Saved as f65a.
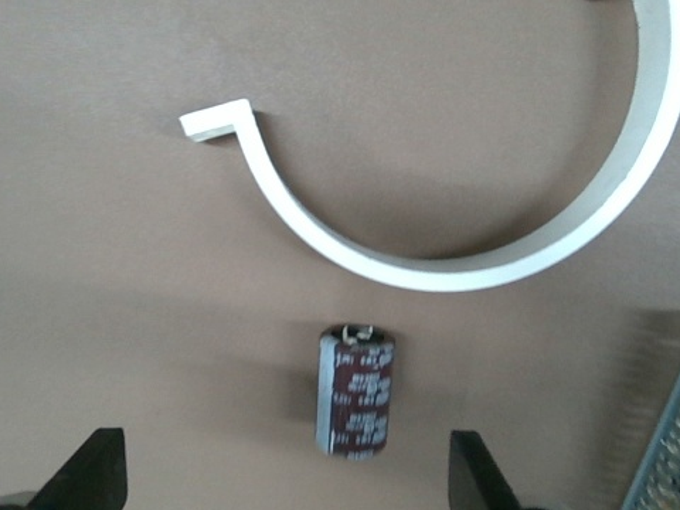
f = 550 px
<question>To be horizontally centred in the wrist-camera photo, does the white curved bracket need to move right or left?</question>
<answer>left</answer>
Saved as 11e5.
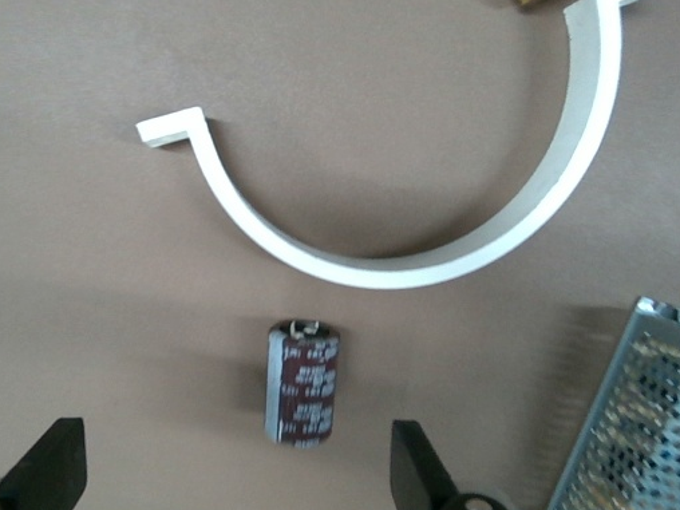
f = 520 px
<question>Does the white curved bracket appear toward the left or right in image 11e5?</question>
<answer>right</answer>
